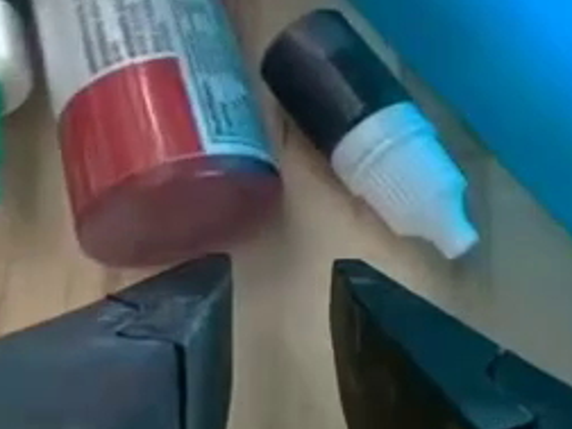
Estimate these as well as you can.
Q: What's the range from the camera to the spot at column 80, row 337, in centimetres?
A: 7.0 centimetres
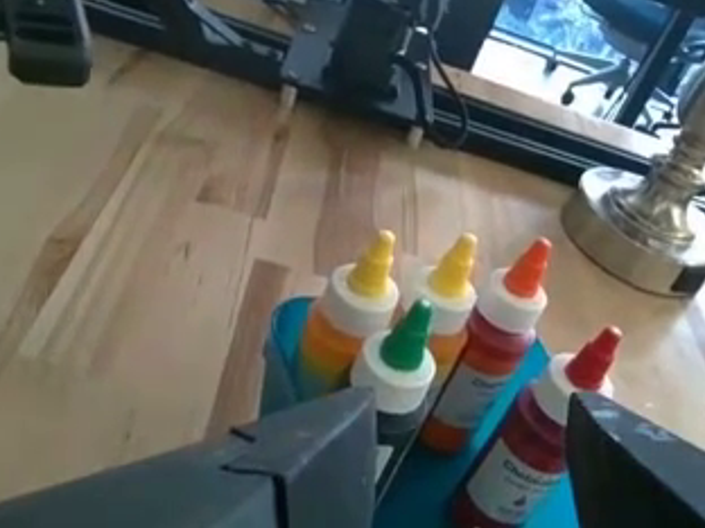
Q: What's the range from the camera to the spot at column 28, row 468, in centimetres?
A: 28.8 centimetres
